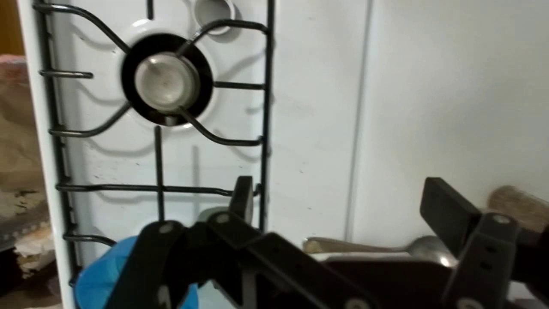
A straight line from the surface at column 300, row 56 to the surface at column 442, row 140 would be 7.4 in long.
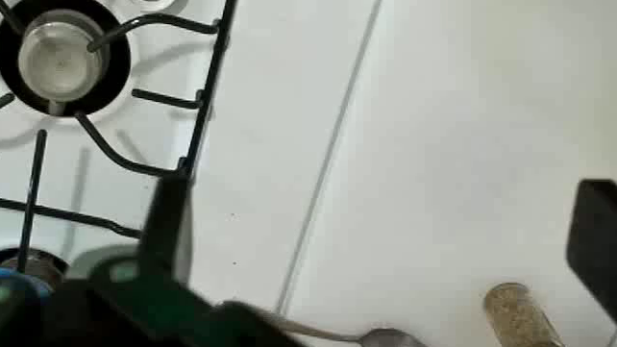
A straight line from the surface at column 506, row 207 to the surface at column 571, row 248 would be 17.0 in long.
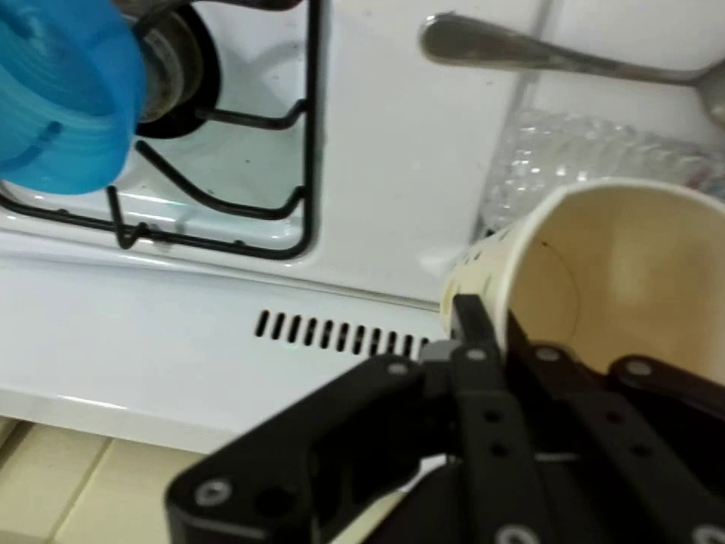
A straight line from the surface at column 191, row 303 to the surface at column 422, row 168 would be 7.4 in long.
